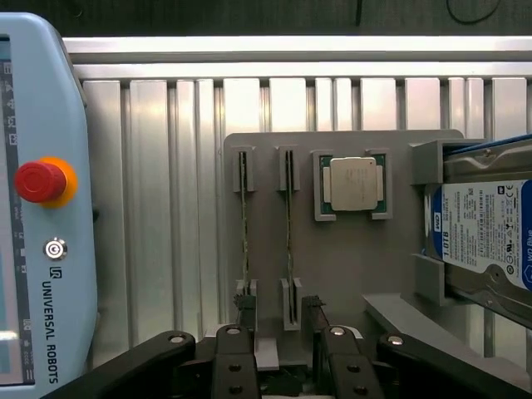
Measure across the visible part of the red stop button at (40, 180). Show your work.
True size ≈ 2.8 cm
Edge pixels: (40, 161), (40, 202)
Size in the image = 202 - 161 = 41 px
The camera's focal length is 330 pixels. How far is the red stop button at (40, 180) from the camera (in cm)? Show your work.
Depth = focal length * true size / size in the image = 330 * 2.8 / 41 = 22.5 cm
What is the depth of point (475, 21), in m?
1.165
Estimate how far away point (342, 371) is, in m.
0.082
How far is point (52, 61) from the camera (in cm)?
23.6
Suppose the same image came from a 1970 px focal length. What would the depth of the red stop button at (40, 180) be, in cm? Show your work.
Depth = focal length * true size / size in the image = 1970 * 2.8 / 41 = 134.5 cm
